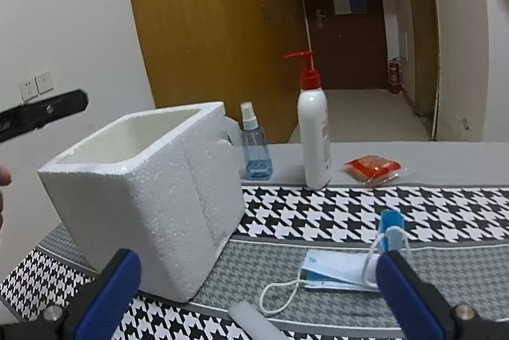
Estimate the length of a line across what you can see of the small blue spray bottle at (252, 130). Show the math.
Real span: about 13.3 cm
Opposite edges: (249, 102), (260, 180)
Span in pixels = sqrt((260 - 249)^2 + (180 - 102)^2) = 79 px
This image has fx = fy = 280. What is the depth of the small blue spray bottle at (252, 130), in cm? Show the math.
Distance = focal length * real span / span in pixels = 280 * 13.3 / 79 = 47.1 cm
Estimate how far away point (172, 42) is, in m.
1.449
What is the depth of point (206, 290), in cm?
28.8
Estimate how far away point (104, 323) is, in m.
0.073
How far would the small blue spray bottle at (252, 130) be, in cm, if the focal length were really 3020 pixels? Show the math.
Distance = focal length * real span / span in pixels = 3020 * 13.3 / 79 = 508.4 cm
